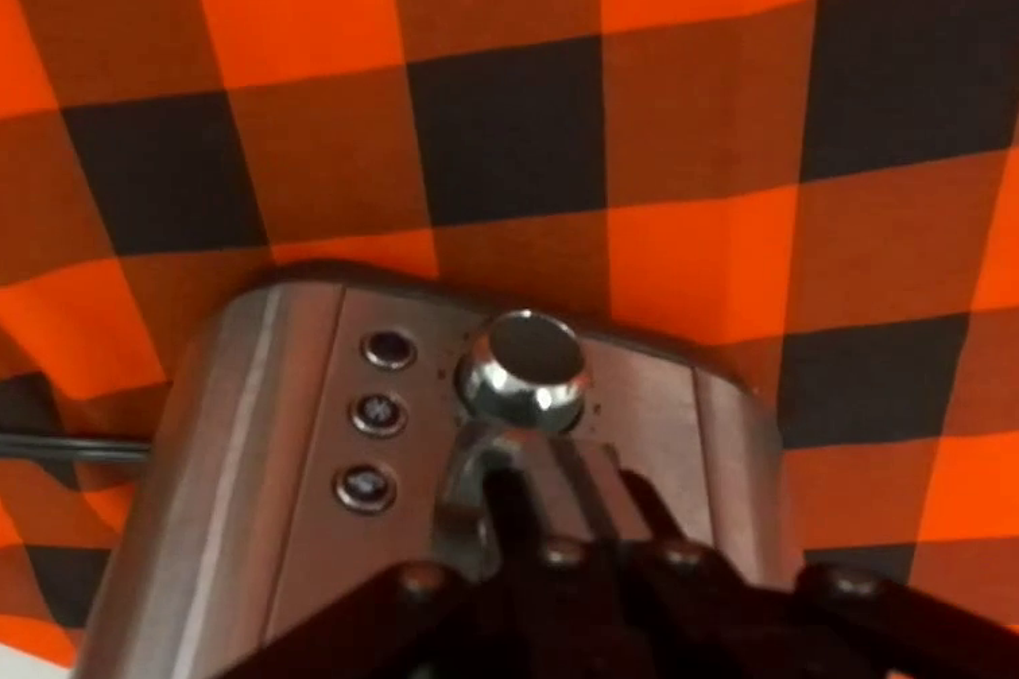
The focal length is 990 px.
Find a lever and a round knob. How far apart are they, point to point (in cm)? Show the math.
Lever: pixel (465, 484), depth ~ 17.8 cm
Round knob: pixel (526, 373), depth ~ 18.6 cm
Difference in the image plane ~ 2.4 cm
Depth difference = 18.6 - 17.8 = 0.8 cm
Distance = sqrt(difference in the image plane**2 + depth difference**2) = sqrt(2.4**2 + 0.8**2) = 2.5 cm
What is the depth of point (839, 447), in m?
0.248
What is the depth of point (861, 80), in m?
0.189
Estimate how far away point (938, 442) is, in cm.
24.3
